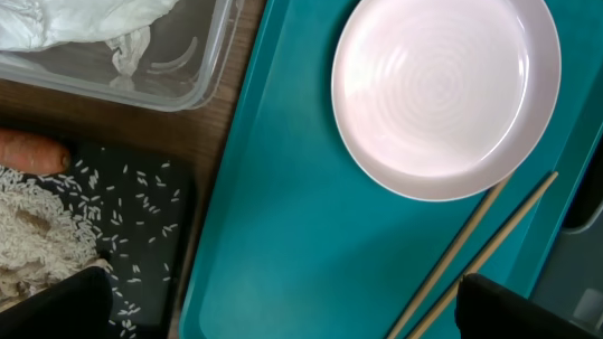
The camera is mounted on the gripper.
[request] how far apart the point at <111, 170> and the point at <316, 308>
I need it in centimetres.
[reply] The distance is about 20.9 centimetres.
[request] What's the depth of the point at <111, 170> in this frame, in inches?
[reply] I'd estimate 10.7 inches.
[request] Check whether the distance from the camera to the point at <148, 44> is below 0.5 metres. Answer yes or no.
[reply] Yes.
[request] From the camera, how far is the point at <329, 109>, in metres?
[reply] The depth is 0.290 metres.
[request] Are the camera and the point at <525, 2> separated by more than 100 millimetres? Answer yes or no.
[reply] Yes.
